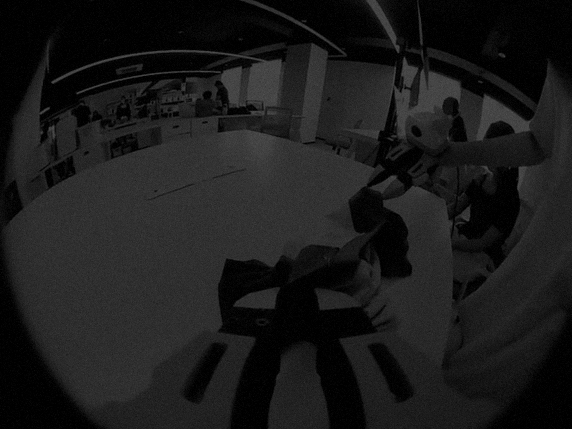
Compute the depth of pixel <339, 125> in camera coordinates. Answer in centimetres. 462.8 centimetres
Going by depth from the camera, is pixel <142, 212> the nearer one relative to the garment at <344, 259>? no
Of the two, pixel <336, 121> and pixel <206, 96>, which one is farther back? pixel <336, 121>
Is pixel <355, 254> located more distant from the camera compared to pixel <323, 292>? yes
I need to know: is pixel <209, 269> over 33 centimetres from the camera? no
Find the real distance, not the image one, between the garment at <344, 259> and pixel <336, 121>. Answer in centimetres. 520.1 centimetres
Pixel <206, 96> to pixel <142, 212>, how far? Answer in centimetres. 428.5 centimetres
